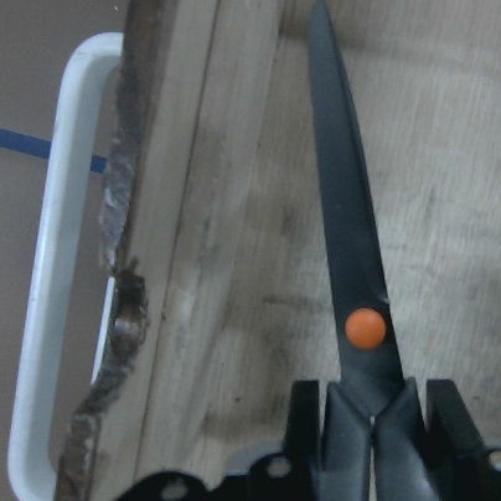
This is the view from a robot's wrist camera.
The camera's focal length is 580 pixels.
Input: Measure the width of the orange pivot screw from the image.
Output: 1.0 cm.
